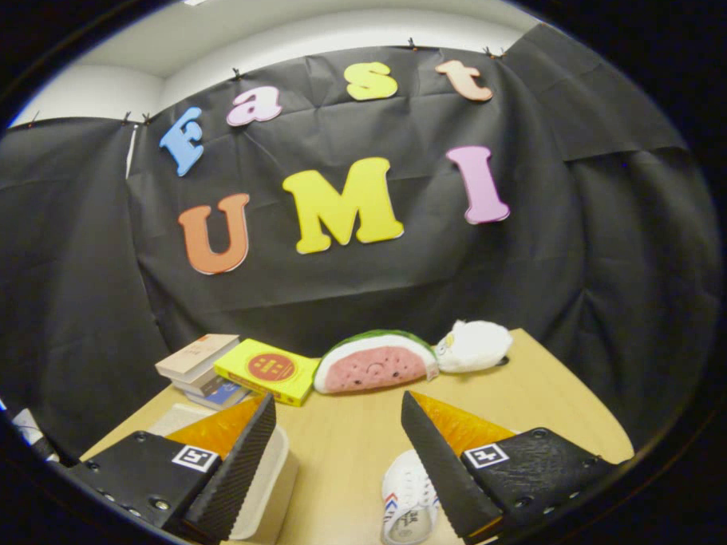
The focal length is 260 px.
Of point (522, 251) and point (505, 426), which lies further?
point (522, 251)

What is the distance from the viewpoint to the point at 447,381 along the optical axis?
20.83 inches

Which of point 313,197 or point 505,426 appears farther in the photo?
point 313,197

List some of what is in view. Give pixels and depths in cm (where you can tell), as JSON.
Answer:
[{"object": "watermelon-slice plush", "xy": [376, 362], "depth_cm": 53.6}, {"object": "yellow box", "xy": [267, 372], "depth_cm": 56.3}, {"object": "white plush", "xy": [474, 345], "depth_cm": 52.6}, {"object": "wooden table", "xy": [545, 388], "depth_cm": 38.0}, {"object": "pale storage box", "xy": [270, 487]}, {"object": "white shoe", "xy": [408, 499]}]

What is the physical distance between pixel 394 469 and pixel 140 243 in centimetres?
127.5

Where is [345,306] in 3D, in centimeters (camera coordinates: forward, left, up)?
(83.9, 6.0, -12.6)

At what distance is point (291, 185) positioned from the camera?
0.805 meters

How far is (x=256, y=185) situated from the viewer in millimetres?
818

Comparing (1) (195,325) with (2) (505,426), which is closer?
(2) (505,426)

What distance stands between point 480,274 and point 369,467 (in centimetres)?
71.9

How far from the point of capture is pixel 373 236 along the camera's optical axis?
0.810 meters

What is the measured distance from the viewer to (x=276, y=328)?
0.864m

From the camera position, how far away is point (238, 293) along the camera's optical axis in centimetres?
86.0

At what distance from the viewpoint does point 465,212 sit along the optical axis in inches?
30.06

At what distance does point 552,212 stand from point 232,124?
1297 millimetres

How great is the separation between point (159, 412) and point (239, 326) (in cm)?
50.0

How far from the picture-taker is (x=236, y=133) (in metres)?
0.790

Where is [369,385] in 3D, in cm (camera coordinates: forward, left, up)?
(53.2, -1.8, -29.4)
